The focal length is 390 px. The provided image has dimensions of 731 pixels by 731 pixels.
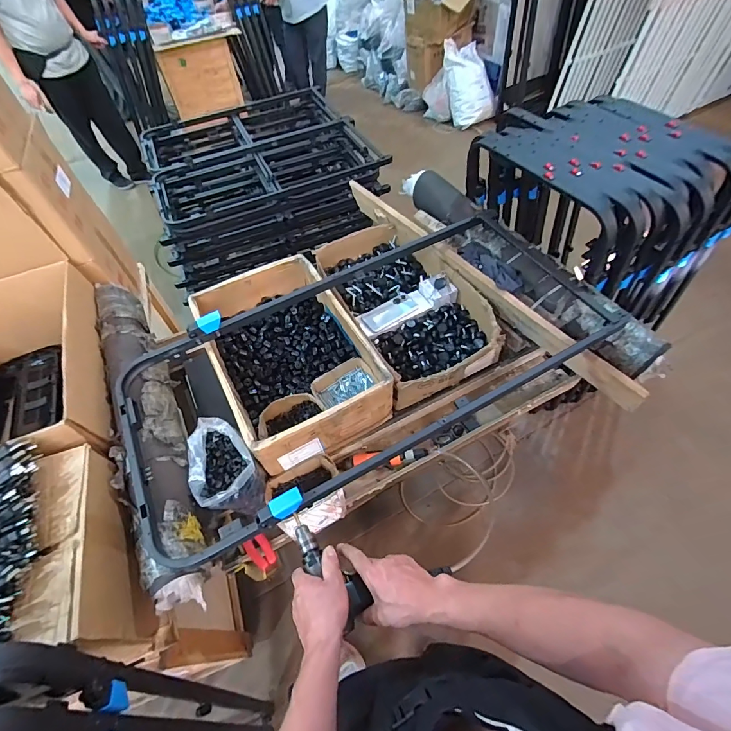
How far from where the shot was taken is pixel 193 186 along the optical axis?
6.719 ft

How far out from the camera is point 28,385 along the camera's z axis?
43.29 inches

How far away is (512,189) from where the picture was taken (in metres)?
1.294

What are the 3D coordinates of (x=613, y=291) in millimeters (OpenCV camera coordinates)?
(700, -209, 1092)

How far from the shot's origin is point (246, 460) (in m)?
0.799

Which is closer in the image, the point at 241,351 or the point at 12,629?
the point at 12,629

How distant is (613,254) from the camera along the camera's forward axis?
1.004m

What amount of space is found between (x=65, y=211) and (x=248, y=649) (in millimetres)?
1343

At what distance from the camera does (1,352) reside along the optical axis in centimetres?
113.0

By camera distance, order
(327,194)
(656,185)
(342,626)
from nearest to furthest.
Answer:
(342,626)
(656,185)
(327,194)

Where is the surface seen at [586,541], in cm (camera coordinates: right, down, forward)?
(82.0, 65.3, 143.4)

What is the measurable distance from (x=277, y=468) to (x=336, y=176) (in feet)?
5.700

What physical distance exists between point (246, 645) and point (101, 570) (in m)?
0.716

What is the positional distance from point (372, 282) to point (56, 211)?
0.837 metres

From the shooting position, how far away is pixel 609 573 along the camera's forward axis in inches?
54.51

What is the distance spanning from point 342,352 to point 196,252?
1.086m

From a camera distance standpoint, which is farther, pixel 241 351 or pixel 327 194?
pixel 327 194

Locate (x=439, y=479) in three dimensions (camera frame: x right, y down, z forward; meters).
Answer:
(0.298, 0.457, 1.553)

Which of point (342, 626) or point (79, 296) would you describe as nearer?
point (342, 626)

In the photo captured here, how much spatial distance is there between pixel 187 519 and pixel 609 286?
1200mm

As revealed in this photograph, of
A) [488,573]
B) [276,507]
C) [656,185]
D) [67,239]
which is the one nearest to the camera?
[276,507]

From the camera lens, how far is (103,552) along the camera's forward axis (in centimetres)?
68.9

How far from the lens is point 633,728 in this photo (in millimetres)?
263
